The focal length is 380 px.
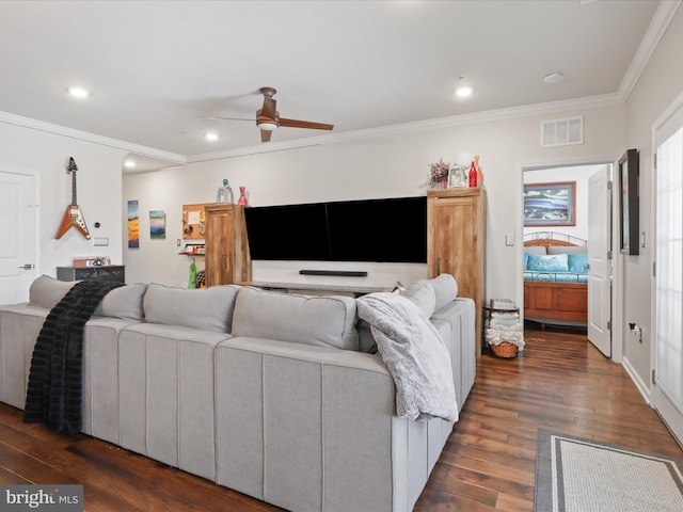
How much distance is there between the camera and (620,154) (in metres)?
3.80

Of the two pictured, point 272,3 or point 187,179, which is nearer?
point 272,3

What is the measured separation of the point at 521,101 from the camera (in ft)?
13.1

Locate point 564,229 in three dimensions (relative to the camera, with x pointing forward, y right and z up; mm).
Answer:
(6926, 4009, 471)

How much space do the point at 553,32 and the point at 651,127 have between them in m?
1.00

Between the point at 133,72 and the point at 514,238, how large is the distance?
13.3 feet

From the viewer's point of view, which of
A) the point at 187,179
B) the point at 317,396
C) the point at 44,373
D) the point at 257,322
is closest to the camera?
the point at 317,396

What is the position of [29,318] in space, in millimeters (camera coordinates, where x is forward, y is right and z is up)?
(2396, -1946, -389)

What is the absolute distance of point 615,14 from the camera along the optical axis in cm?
250

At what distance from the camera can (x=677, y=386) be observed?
2.22m

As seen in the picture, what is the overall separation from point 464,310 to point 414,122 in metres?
2.82

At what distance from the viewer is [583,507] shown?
1.63 meters

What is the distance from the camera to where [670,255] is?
93.0 inches

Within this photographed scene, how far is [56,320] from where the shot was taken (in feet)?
7.32

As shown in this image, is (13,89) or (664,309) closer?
(664,309)

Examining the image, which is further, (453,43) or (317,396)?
(453,43)

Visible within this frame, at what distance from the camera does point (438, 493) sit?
1.74 m

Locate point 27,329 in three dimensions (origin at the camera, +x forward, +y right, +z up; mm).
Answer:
(2404, -1966, -457)

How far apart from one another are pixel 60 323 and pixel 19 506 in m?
0.93

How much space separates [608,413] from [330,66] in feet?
10.9

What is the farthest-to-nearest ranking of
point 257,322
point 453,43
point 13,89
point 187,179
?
point 187,179, point 13,89, point 453,43, point 257,322

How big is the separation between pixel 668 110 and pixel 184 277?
627cm

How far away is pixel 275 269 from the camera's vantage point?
5613mm
